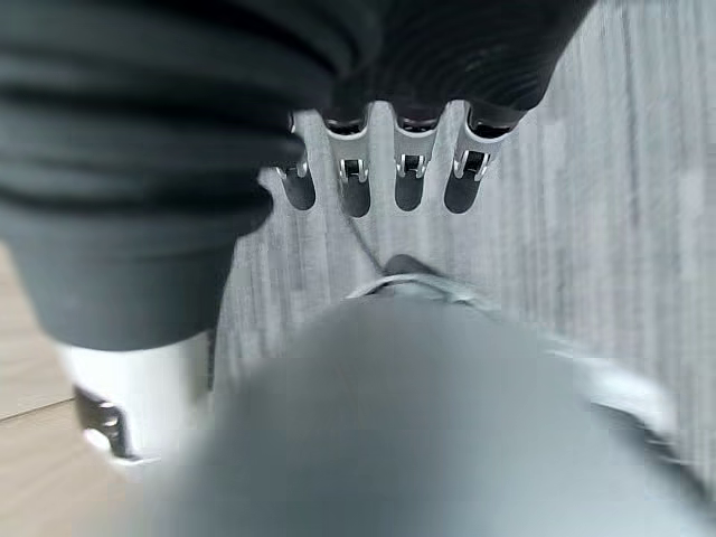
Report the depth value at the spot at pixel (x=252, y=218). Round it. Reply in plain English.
As far as I can tell, the spot at pixel (x=252, y=218) is 0.06 m from the camera.
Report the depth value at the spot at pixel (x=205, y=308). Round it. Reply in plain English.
As far as I can tell, the spot at pixel (x=205, y=308) is 0.07 m from the camera.
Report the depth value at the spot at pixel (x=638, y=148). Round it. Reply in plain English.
As far as I can tell, the spot at pixel (x=638, y=148) is 0.55 m from the camera.
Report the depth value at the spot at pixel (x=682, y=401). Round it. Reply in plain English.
As far as I can tell, the spot at pixel (x=682, y=401) is 0.55 m from the camera.
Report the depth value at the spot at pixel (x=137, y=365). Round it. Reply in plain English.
As far as I can tell, the spot at pixel (x=137, y=365) is 0.06 m from the camera.
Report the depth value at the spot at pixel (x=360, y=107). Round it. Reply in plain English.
As far as I can tell, the spot at pixel (x=360, y=107) is 0.09 m from the camera.
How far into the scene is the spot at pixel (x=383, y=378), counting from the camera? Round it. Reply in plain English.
The distance from the camera to the spot at pixel (x=383, y=378) is 0.11 m.
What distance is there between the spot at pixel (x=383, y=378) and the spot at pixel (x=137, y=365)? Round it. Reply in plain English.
Measured in 3D, the distance from the spot at pixel (x=383, y=378) to the spot at pixel (x=137, y=365) is 0.07 m.
